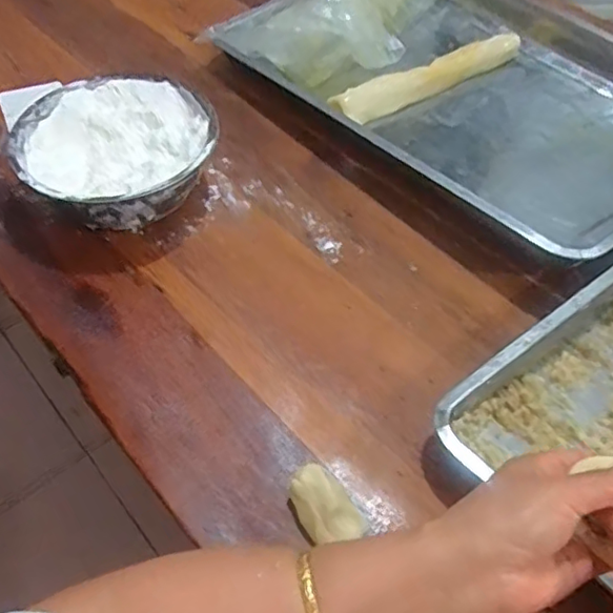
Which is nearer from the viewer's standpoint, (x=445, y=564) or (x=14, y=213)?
(x=445, y=564)

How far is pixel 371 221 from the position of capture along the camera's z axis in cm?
68.3

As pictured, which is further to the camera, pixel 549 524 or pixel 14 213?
pixel 14 213

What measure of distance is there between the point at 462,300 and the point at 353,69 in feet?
1.431

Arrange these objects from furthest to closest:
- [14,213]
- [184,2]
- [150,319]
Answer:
[184,2], [14,213], [150,319]

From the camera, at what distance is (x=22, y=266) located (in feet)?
2.025

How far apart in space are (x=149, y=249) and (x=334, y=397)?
0.889 ft

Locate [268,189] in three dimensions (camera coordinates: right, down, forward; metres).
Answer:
(-0.049, -0.137, 0.719)

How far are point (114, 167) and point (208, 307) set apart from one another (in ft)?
0.711

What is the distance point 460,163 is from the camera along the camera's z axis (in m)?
0.750

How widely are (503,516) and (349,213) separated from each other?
1.394 feet

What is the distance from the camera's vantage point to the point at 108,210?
0.608 metres

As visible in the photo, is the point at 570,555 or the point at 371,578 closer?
the point at 371,578

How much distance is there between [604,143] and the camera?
801 mm

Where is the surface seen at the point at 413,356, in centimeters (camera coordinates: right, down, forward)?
(9.7, 4.8, 58.5)

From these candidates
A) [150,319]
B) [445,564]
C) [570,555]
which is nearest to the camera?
[445,564]

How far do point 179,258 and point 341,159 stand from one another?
22.2 cm

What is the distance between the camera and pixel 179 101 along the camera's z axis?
2.314 feet

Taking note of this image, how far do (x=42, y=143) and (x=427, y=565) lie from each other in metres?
0.607

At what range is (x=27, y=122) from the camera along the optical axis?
662mm

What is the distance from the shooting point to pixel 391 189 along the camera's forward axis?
68.4 cm

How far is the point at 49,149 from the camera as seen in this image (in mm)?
675

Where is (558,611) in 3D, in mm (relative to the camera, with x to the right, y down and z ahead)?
(179, 221, 460)
